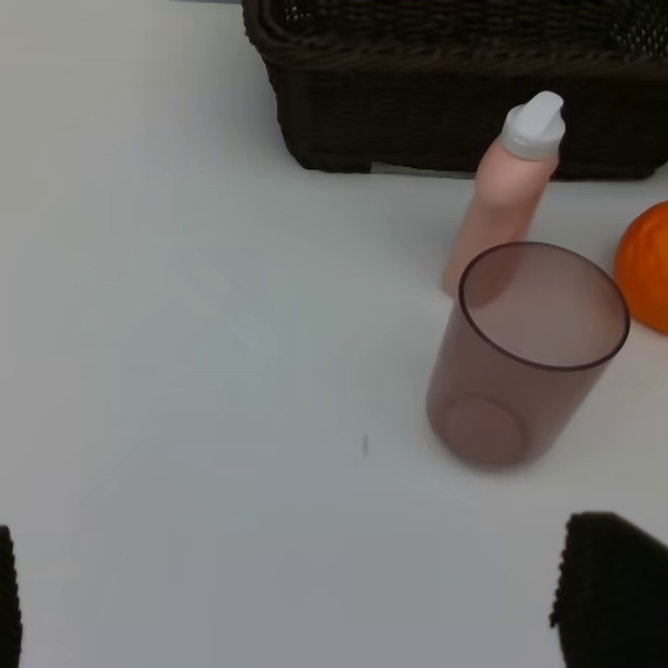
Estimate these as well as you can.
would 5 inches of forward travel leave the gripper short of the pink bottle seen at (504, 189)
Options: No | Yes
Yes
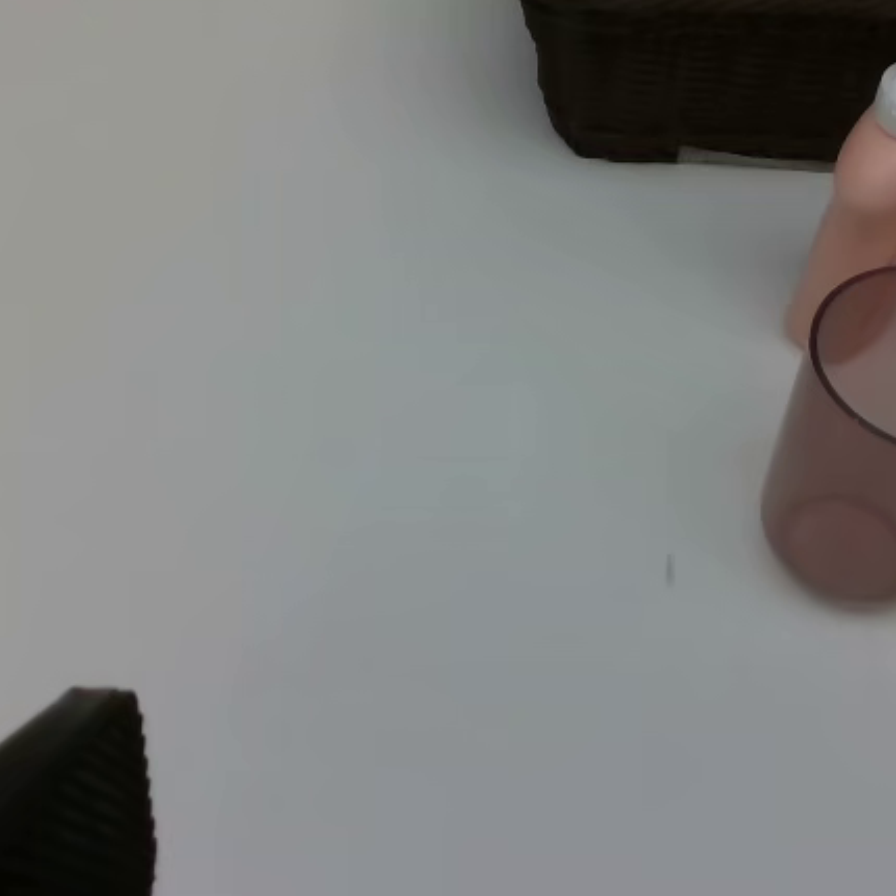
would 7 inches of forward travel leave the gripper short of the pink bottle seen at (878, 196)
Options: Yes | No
Yes
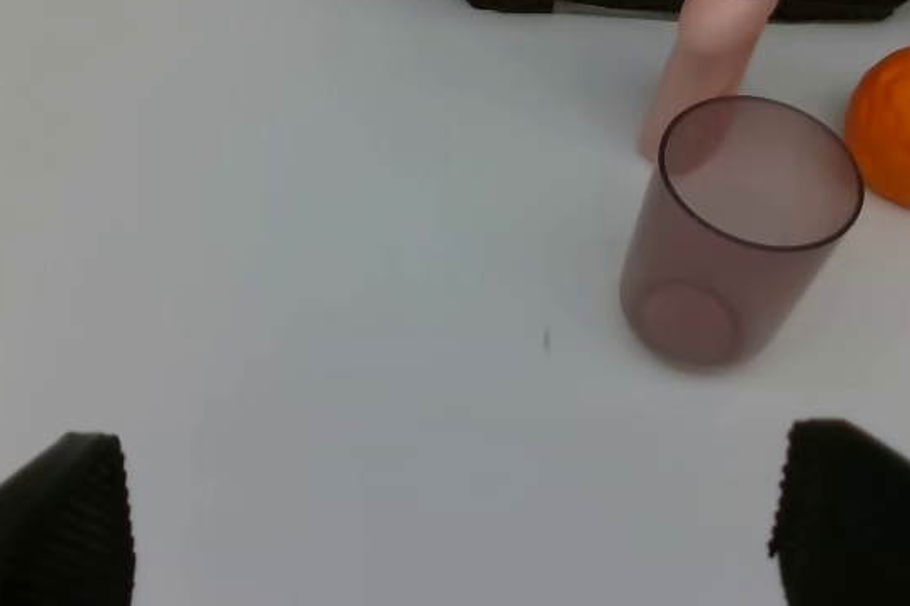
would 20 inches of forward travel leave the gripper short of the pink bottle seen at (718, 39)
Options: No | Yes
No
